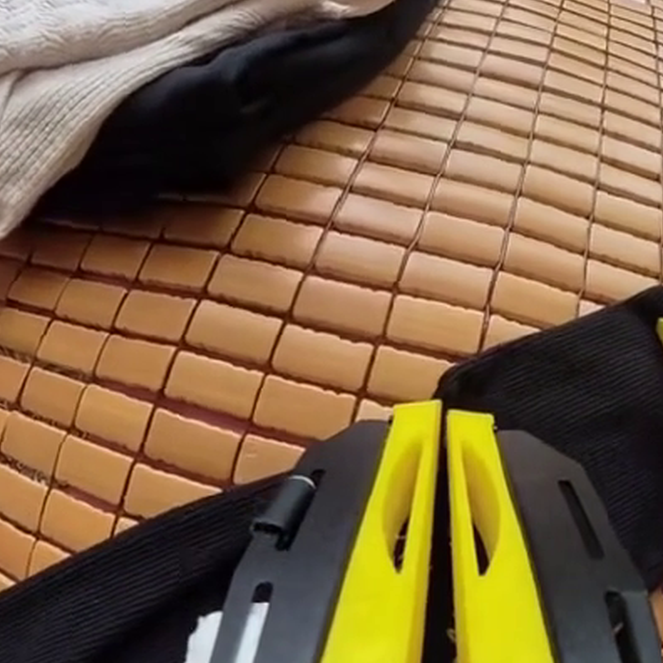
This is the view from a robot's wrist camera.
> What's the distance to the bamboo mat at pixel column 313, row 255 from the camera position (millimetres)? Answer in JSON.
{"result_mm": 229}
> distance from camera to the spot at column 317, row 342 (millimetres)? Answer in JSON.
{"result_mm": 210}
> how far away is the black shirt at pixel column 581, row 406 from the camera in this shot
(in millimetres) Answer in JSON.
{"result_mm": 174}
> Compute the depth of the spot at column 441, row 205 in camera coordinates. (in millimetres) Answer in JSON.
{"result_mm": 233}
> At what distance from the camera does the spot at column 625, row 270 appear (millimetres)? Answer in JSON.
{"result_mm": 208}
